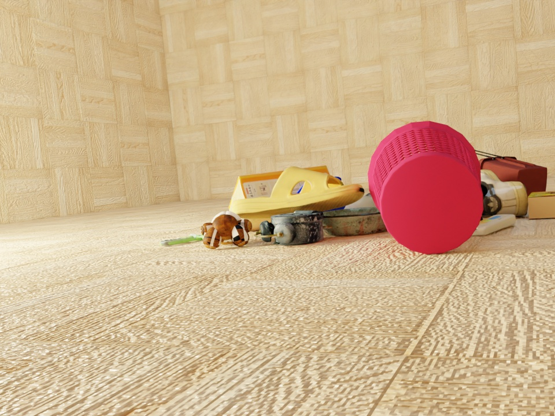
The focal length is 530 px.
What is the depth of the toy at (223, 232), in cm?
93.4
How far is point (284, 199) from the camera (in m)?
0.916
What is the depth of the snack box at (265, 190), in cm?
113.9
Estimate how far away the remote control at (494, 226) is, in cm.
84.4
